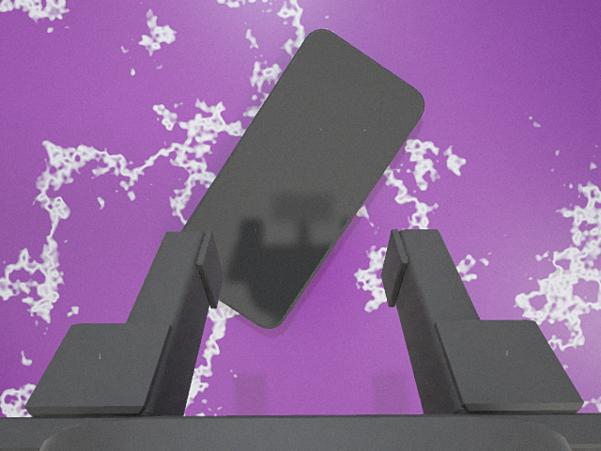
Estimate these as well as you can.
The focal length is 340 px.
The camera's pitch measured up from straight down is 3 deg.
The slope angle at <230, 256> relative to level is 0 deg.
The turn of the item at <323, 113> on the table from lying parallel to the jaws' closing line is 56 deg.
